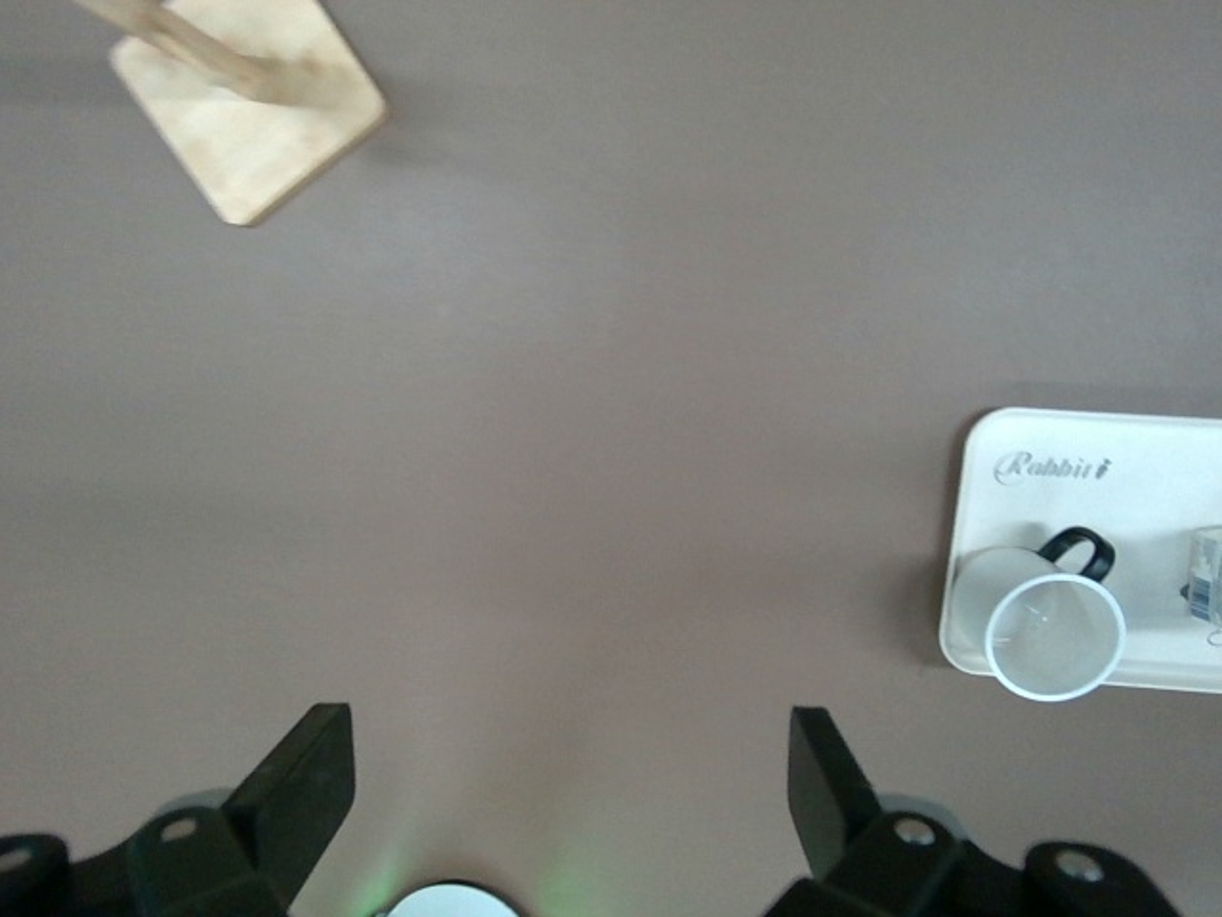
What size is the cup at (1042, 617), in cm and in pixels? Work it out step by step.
Physical size ≈ 11.1 cm
Endpoints: (1025, 549), (1063, 699)
Apparent size = √((1063 - 1025)² + (699 - 549)²) = 155 px
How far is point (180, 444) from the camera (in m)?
0.633
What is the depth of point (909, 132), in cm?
54.8
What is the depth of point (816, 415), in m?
0.589
